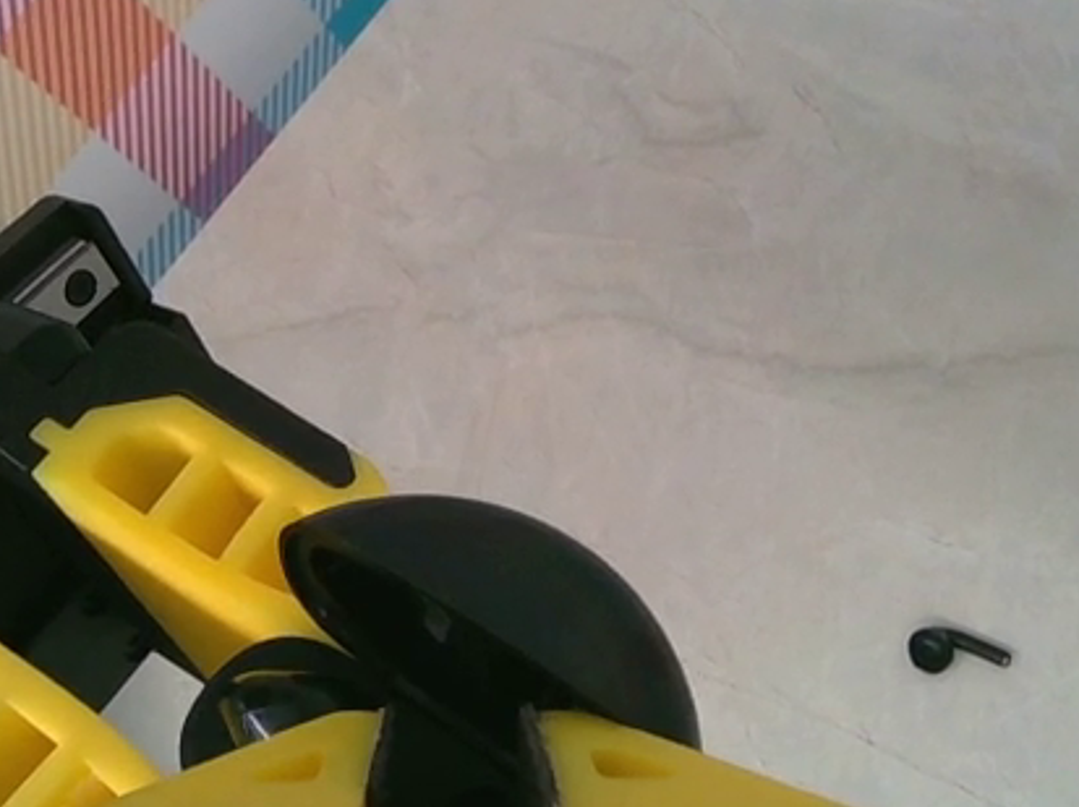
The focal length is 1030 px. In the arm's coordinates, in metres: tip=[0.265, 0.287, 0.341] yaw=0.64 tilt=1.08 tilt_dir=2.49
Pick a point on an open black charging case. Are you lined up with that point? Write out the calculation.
Open black charging case: pixel (492, 594)
Where the gripper would land, going straight down: (476, 772)
Offset right in the picture ≈ 0.007 m
Offset up in the picture ≈ 0.013 m
Picture right, in the arm's axes = (cos(yaw), sin(yaw)) = (cos(0.64), sin(0.64)) = (0.802, 0.597)
Picture up, in the arm's axes = (-sin(yaw), cos(yaw)) = (-0.597, 0.802)
Move = offset right × picture right + offset up × picture up = 0.007 × (0.802, 0.597) + 0.013 × (-0.597, 0.802) = (-0.002, 0.015) m
New position = tip + move = (0.265, 0.287) + (-0.002, 0.015) = (0.263, 0.302) m
Distance to move = √((-0.002)² + 0.015²) = 0.015 m
Lined up (within 0.02 m)? 0.015 < 0.02, so yes
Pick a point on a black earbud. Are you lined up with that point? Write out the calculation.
Black earbud: pixel (949, 643)
Where the gripper would land, going straight down: (476, 772)
Offset right in the picture ≈ 0.037 m
Offset up in the picture ≈ 0.093 m
Picture right, in the arm's axes = (cos(yaw), sin(yaw)) = (cos(0.64), sin(0.64)) = (0.802, 0.597)
Picture up, in the arm's axes = (-sin(yaw), cos(yaw)) = (-0.597, 0.802)
Move = offset right × picture right + offset up × picture up = 0.037 × (0.802, 0.597) + 0.093 × (-0.597, 0.802) = (-0.026, 0.097) m
New position = tip + move = (0.265, 0.287) + (-0.026, 0.097) = (0.239, 0.384) m
Distance to move = √((-0.026)² + 0.097²) = 0.100 m
Lined up (within 0.02 m)? 0.100 ≥ 0.02, so no
